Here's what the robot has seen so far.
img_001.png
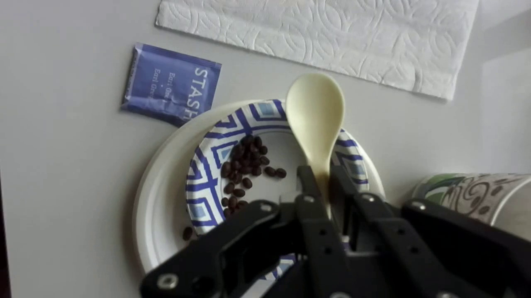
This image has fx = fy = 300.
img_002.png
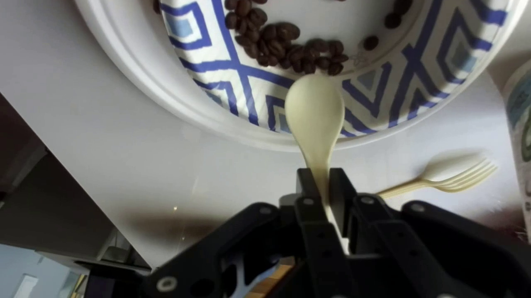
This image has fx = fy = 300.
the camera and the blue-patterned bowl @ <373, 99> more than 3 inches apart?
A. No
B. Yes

B.

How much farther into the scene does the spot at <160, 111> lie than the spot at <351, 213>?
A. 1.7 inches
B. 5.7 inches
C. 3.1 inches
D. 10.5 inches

B.

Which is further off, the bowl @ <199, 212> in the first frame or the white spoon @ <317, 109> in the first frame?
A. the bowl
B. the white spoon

A.

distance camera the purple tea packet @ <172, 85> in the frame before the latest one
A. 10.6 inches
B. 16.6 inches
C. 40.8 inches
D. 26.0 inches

A.

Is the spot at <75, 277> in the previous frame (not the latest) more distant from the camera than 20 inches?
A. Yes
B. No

B.

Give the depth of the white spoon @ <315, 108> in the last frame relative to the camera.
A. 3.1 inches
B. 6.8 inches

B.

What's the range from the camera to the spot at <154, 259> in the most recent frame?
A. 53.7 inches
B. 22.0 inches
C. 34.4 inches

C.

